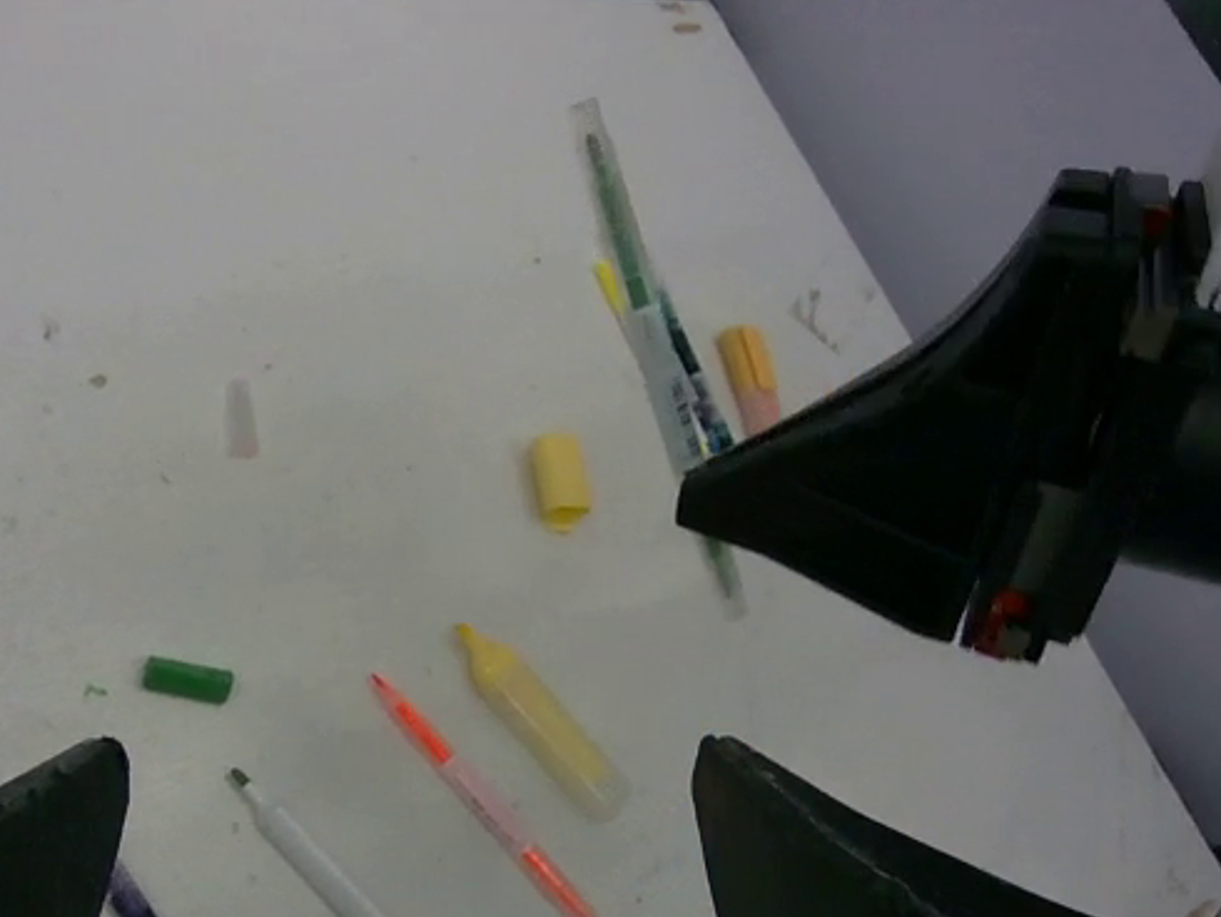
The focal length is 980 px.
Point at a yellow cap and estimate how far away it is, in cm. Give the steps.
Pixel: (556, 457)
Edges: (553, 435), (569, 529)
Size in pixels = √((569 - 553)² + (529 - 435)²) = 95 px
Physical size ≈ 4.5 cm
Depth = focal length × physical size / size in pixels = 980 × 4.5 / 95 = 46.4 cm
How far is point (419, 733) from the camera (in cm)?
38.7
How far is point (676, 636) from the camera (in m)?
0.472
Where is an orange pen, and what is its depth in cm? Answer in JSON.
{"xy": [469, 783], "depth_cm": 38.8}
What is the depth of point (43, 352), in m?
0.375
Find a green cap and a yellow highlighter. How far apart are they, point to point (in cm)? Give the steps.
Green cap: pixel (170, 676), depth ≈ 34.6 cm
Yellow highlighter: pixel (507, 684), depth ≈ 40.8 cm
Offset in the image plane ≈ 12.2 cm
Depth offset = 40.8 - 34.6 = 6.2 cm
Straight-line distance = √(offset in the image plane² + depth offset²) = √(12.2² + 6.2²) = 13.7 cm
